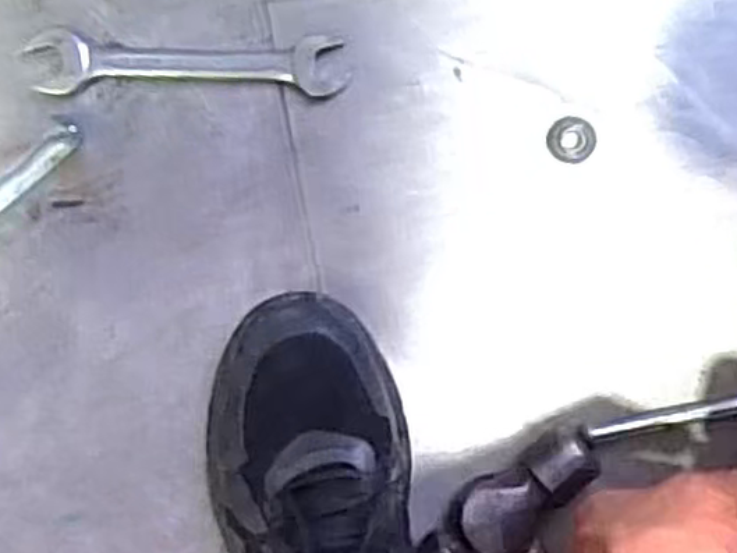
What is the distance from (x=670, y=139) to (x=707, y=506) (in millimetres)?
224

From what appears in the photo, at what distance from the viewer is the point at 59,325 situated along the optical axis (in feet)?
1.792

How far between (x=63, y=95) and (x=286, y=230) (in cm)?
15.1

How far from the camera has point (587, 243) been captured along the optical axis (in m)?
0.544

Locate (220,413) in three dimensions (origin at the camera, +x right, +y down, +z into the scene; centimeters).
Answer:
(-8.2, 7.5, 53.0)

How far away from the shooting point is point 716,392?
0.535 m

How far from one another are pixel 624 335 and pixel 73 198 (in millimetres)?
325

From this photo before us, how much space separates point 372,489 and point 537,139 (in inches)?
8.41

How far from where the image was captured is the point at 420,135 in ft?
1.783

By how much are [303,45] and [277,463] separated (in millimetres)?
232

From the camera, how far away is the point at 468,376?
0.549 m

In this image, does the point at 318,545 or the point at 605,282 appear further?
the point at 605,282

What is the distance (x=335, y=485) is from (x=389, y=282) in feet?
0.414

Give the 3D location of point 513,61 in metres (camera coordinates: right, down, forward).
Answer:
(0.081, -0.120, 0.538)

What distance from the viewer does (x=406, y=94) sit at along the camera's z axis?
543mm

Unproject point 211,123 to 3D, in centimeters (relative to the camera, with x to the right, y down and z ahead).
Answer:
(-9.1, -8.8, 55.1)

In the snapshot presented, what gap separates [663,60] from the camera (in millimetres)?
535

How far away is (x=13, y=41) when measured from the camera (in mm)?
553

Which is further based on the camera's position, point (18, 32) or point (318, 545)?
point (18, 32)

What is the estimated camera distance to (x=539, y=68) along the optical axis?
0.538 metres
